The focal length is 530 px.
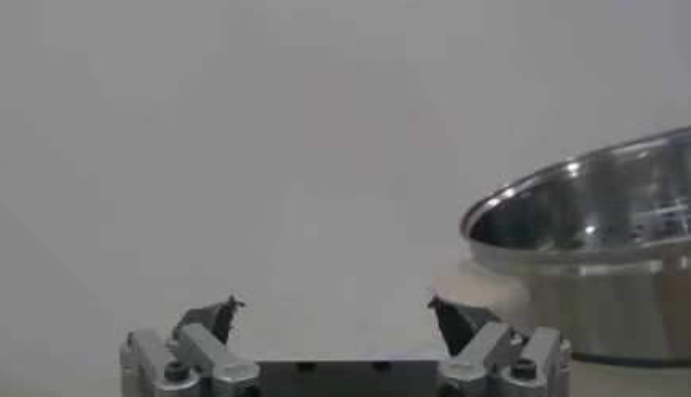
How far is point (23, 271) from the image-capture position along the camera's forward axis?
0.614 meters

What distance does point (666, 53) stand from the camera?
2.342 ft

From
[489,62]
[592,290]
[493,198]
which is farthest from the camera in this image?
[489,62]

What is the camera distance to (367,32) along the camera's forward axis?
0.647 m

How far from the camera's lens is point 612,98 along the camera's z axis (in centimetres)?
71.2

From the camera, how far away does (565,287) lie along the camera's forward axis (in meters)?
0.319

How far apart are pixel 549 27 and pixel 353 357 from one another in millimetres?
501

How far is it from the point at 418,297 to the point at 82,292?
1.420 feet

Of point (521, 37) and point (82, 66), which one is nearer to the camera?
point (82, 66)

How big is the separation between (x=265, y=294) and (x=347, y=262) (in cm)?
11.3

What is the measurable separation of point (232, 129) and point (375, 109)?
181 millimetres

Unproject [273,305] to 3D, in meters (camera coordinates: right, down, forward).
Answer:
(-0.094, 0.139, 0.680)

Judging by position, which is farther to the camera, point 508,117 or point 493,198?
point 508,117

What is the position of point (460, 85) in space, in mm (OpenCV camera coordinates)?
(145, -144, 678)

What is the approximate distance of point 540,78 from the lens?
693 millimetres

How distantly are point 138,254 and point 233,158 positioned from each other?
169mm

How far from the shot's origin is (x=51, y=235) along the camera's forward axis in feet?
2.016

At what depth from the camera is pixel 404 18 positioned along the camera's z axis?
652mm

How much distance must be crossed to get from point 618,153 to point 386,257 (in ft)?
0.983

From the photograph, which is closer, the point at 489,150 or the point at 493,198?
the point at 493,198

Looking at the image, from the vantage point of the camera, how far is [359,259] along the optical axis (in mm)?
690

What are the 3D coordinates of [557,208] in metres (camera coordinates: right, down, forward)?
(0.199, 0.009, 0.508)

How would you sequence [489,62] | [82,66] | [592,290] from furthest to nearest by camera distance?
1. [489,62]
2. [82,66]
3. [592,290]
